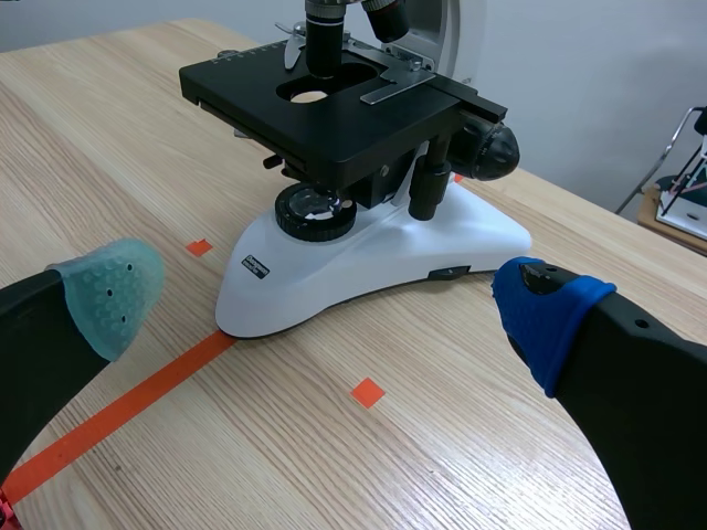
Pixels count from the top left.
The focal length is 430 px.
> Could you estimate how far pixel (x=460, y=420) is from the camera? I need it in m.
Roughly 0.323 m.
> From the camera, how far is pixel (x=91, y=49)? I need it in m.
It's 0.708 m away.
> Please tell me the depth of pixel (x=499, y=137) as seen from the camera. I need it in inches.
About 13.4 in.
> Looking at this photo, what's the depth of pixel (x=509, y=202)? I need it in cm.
Depth: 52.4 cm.
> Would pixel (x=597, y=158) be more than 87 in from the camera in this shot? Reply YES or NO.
NO
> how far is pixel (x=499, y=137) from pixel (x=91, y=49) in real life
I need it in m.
Roughly 0.716 m.
